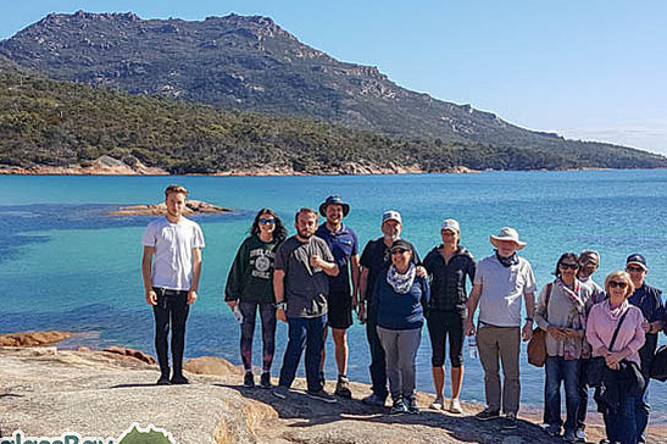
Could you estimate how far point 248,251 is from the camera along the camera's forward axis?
665cm

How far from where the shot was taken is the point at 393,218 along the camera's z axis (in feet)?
21.5

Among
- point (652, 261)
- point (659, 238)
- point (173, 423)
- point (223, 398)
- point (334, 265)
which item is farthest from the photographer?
point (659, 238)

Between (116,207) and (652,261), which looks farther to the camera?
(116,207)

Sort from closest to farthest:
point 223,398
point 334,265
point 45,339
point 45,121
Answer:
point 223,398, point 334,265, point 45,339, point 45,121

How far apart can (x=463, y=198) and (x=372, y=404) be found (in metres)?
57.2

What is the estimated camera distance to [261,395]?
6568mm

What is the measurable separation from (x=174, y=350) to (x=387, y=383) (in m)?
2.26

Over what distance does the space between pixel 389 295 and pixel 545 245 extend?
24.0 metres

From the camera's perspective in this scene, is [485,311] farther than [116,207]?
No

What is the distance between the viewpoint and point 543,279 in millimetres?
19807

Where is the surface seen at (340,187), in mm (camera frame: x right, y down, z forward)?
(768, -3581, 70110)

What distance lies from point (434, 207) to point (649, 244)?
71.8 ft

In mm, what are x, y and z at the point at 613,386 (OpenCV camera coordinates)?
(2419, 1415, 5761)

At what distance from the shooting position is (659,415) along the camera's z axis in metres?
8.97

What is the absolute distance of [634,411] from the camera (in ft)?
19.0

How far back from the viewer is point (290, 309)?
21.6 feet

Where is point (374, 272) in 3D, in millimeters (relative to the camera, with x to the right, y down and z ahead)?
(416, 508, 6753)

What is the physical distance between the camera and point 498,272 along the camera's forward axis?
632cm

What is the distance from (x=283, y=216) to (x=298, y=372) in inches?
1183

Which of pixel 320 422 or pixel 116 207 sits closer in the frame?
pixel 320 422

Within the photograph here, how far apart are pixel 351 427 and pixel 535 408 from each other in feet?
13.7

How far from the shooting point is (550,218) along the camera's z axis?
1679 inches
